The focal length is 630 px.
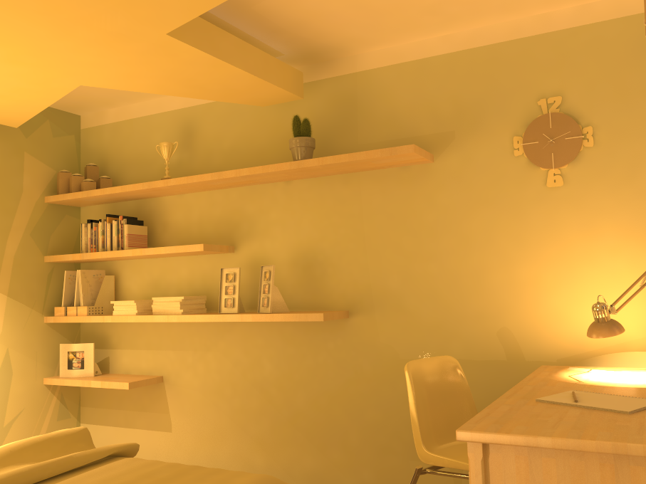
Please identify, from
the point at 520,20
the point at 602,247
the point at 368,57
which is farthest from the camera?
the point at 368,57

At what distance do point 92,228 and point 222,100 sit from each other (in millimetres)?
1331

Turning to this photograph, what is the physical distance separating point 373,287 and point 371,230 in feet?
1.01

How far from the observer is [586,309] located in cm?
291

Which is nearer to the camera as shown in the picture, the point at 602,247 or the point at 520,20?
the point at 602,247

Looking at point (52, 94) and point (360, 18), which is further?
point (52, 94)

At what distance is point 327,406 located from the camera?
3496 mm

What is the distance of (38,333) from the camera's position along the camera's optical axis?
13.5ft

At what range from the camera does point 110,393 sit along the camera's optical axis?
4262mm

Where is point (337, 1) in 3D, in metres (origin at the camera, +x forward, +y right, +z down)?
(2.87, 0.07, -1.10)

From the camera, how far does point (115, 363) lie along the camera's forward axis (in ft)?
14.0

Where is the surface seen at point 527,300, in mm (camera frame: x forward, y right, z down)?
(3033, 979, 278)

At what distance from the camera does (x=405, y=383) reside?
10.8 feet

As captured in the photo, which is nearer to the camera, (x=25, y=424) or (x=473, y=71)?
(x=473, y=71)

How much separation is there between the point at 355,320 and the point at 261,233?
0.80 m

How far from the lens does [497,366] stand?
3082mm

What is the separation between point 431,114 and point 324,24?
72 cm

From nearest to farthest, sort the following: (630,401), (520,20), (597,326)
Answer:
1. (630,401)
2. (597,326)
3. (520,20)

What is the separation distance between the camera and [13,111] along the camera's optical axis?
3.55 meters

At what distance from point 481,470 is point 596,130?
1899 millimetres

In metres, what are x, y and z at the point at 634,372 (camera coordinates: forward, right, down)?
(2.57, 1.26, 0.53)

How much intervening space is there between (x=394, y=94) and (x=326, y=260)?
3.23 ft

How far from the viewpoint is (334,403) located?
137 inches
